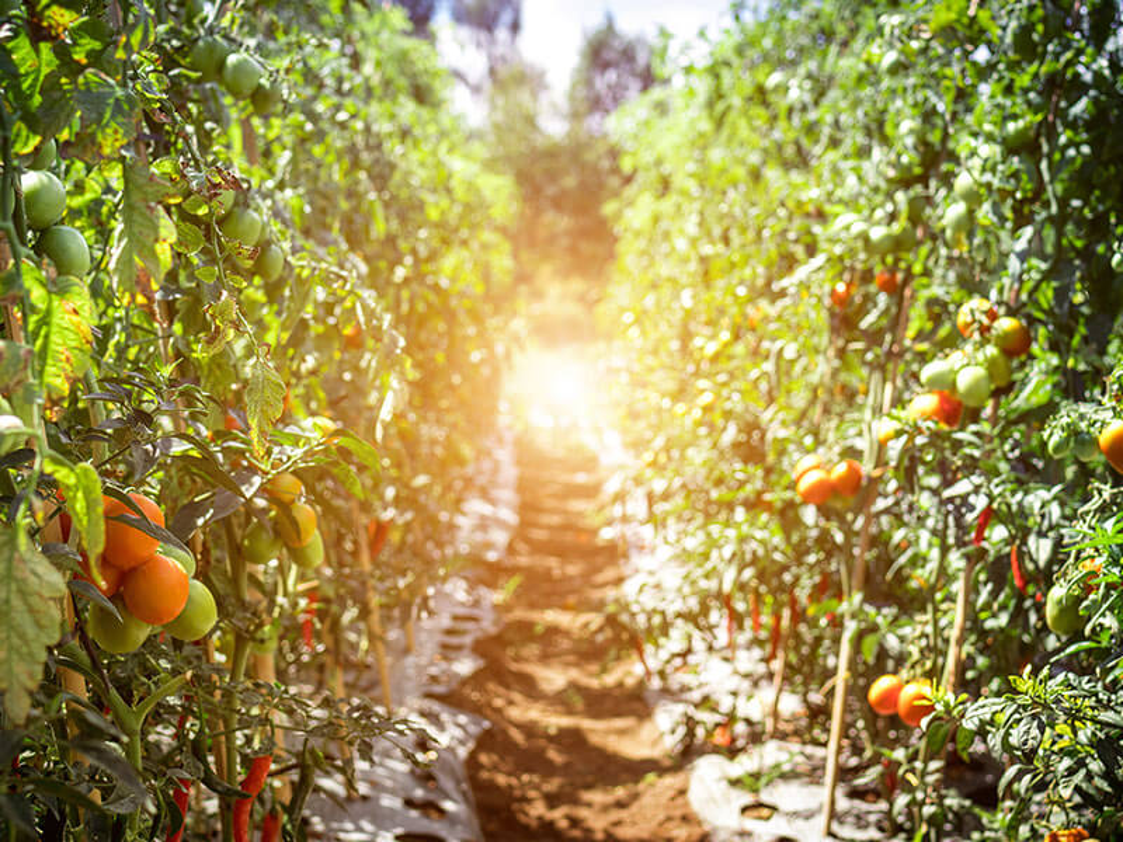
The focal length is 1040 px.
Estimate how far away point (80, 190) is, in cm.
119.4
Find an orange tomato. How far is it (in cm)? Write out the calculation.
Position in the image: (128, 535)
Opposite edges: (125, 569), (134, 491)
Size in the image = √((134 − 125)² + (569 − 491)²) = 79 px
Physical size ≈ 6.2 cm
Distance from the camera = focal length × physical size / size in the image = 1040 × 6.2 / 79 = 81.6 cm
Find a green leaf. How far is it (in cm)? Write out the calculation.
Position in the image: (59, 329)
Opposite edges: (55, 278), (65, 396)
Size in the image = √((65 − 55)² + (396 − 278)²) = 118 px
Physical size ≈ 7.9 cm
Distance from the camera = focal length × physical size / size in the image = 1040 × 7.9 / 118 = 69.6 cm
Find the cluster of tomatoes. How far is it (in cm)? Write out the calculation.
Position in the image: (143, 583)
Opposite edges: (104, 497), (177, 639)
Size in the image = √((177 − 104)² + (639 − 497)²) = 160 px
Physical size ≈ 13.0 cm
Distance from the camera = focal length × physical size / size in the image = 1040 × 13.0 / 160 = 84.5 cm
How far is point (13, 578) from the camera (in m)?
0.640
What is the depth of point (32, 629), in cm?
63.6
